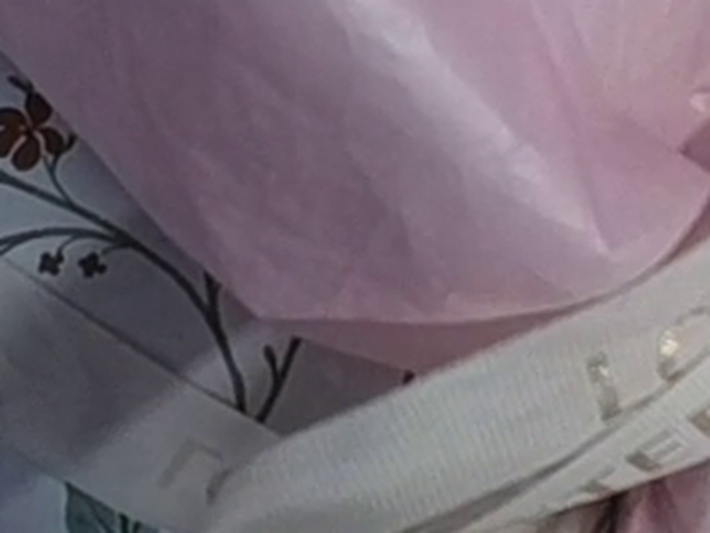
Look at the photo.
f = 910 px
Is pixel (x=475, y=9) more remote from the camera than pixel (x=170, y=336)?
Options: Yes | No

No

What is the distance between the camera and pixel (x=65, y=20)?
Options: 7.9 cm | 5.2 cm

7.9 cm

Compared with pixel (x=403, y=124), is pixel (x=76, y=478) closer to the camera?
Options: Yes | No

No

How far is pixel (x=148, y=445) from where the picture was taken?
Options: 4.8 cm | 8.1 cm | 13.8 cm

13.8 cm

